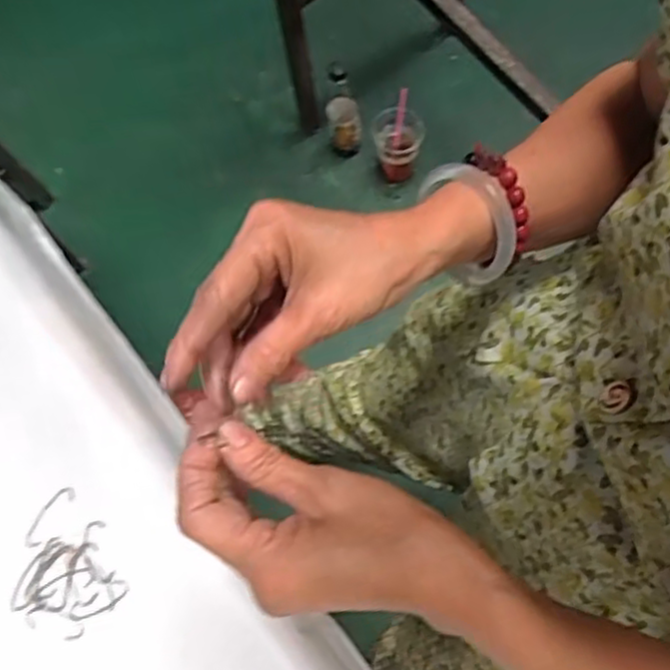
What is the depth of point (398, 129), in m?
1.304
